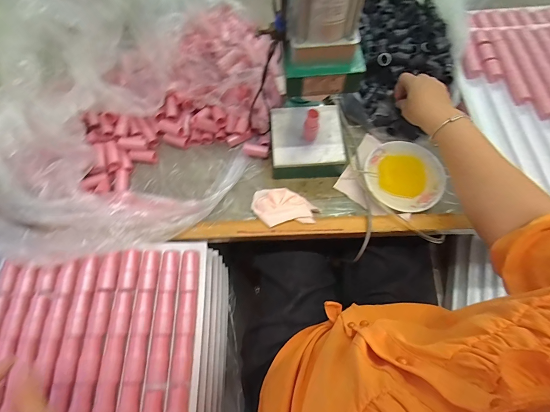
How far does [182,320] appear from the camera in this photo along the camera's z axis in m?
0.41

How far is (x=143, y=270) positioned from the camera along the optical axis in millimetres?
427

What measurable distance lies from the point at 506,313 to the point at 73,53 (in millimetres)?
672

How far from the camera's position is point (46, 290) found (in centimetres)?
42.0

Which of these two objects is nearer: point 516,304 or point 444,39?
point 516,304

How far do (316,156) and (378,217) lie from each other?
14.4 cm

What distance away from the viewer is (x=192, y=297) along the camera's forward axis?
41.6 cm

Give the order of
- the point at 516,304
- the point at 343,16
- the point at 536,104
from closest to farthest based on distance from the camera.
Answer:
1. the point at 516,304
2. the point at 343,16
3. the point at 536,104

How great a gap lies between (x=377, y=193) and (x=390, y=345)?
278mm

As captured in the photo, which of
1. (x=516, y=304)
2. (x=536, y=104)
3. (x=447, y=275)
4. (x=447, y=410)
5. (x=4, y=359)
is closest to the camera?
(x=447, y=410)

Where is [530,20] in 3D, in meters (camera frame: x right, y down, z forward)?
(0.519, -0.377, 0.585)

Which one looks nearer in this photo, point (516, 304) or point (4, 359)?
point (516, 304)

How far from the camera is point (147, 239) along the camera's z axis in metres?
0.44

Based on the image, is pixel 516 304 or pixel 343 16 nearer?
pixel 516 304

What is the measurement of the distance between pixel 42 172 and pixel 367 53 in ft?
1.97

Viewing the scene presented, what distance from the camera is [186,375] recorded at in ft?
1.27

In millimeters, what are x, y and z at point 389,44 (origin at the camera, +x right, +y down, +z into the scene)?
(218, -308, 550)

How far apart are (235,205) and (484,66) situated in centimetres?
52.4

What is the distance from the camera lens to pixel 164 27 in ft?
1.74

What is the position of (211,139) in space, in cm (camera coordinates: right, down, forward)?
(-12.2, -12.7, 55.4)

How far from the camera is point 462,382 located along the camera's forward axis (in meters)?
0.21

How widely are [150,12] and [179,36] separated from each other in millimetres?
64

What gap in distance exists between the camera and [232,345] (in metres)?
0.65
